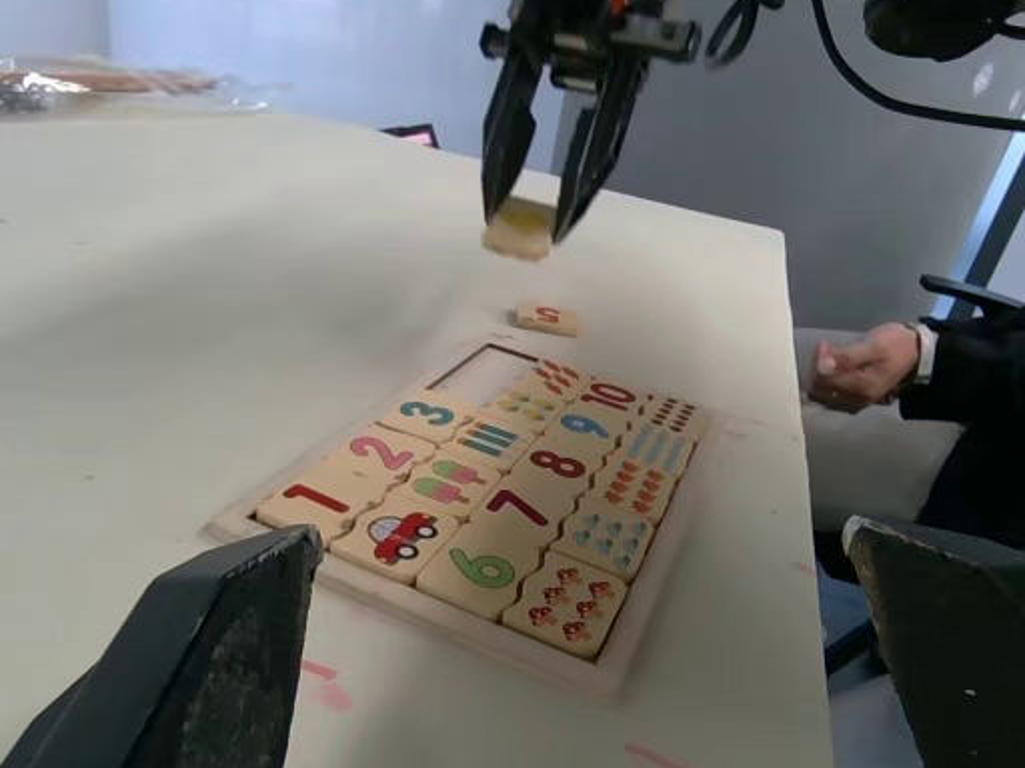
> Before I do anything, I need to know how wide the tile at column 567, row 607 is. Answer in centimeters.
I'd estimate 2.9 centimeters.
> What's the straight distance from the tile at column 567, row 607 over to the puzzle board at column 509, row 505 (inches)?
~2.0 inches
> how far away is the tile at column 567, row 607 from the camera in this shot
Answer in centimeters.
Around 23.1 centimeters.
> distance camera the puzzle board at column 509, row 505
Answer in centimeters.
Approximately 27.0 centimeters.
